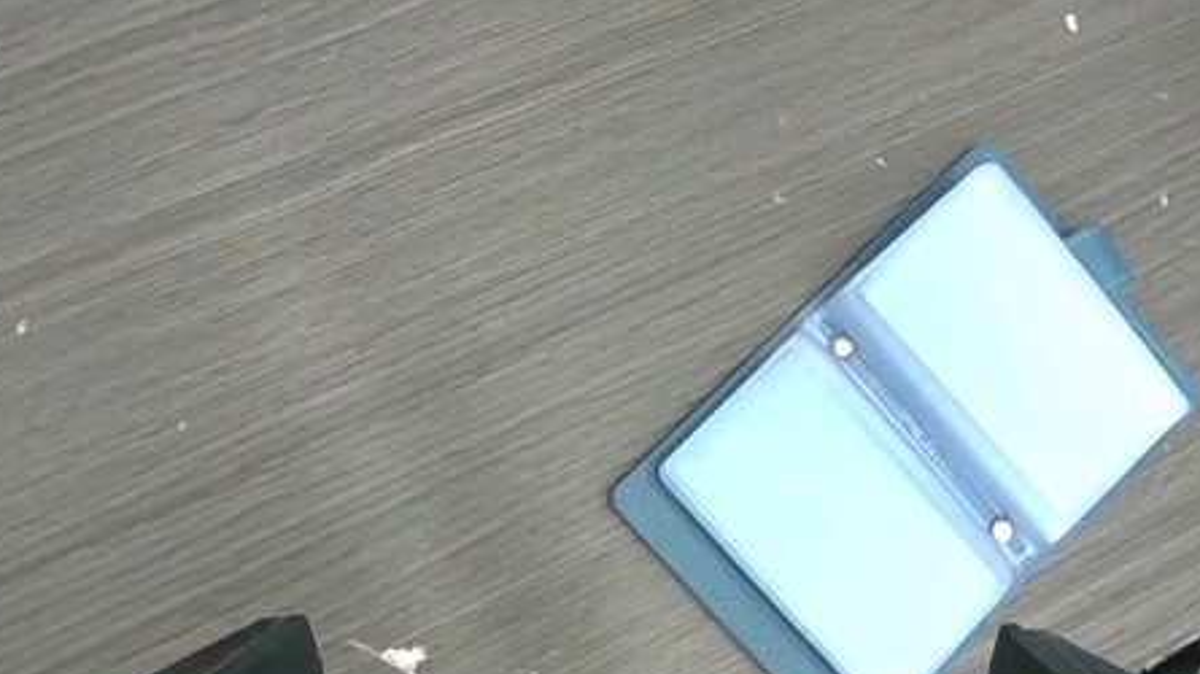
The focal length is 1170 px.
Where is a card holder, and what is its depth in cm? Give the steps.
Location: (858, 497)
Edges: (731, 630), (1121, 258)
Size in pixels = sqrt((1121 - 731)**2 + (630 - 258)**2) = 539 px
Actual size ~ 16.0 cm
Distance from the camera = focal length * actual size / size in pixels = 1170 * 16.0 / 539 = 34.7 cm
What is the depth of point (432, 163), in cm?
31.6
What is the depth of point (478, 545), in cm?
31.3
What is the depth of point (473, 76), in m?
0.319
